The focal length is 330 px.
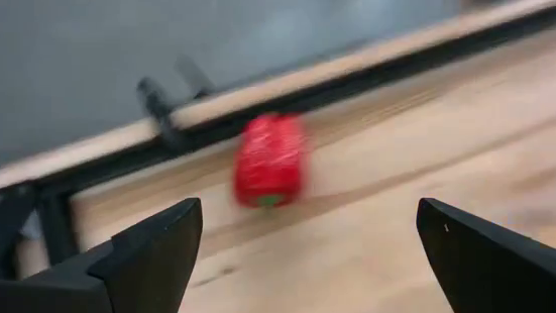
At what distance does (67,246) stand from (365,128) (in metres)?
0.291

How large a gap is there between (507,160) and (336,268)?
0.649ft

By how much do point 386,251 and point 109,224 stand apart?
0.255m

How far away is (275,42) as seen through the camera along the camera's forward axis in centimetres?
35.4

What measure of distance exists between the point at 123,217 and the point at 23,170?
9.9 centimetres

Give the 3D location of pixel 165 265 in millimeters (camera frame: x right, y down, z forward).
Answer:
(-28, 27, 81)

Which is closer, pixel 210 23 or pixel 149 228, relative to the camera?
pixel 149 228

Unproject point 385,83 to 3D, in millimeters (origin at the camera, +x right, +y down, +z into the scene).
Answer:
(109, -74, 327)

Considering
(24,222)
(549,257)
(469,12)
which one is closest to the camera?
(549,257)

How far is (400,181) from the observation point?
30.8cm

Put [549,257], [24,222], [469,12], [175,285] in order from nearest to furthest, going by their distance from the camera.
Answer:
[549,257] < [175,285] < [24,222] < [469,12]

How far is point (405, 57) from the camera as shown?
1.058ft

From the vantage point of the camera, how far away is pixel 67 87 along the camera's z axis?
34.8 centimetres

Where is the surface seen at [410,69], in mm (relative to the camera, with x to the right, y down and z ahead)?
(133, -88, 325)

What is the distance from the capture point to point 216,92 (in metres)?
0.334

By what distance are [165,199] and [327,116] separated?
0.172 meters

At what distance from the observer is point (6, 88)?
1.140ft

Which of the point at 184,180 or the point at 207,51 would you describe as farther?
the point at 207,51

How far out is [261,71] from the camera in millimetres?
345

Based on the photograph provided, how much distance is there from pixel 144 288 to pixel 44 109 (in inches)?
13.86

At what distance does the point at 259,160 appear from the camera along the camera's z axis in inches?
9.97

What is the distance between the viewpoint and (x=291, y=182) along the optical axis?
25.4 cm

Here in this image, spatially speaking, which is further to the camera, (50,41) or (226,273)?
(50,41)
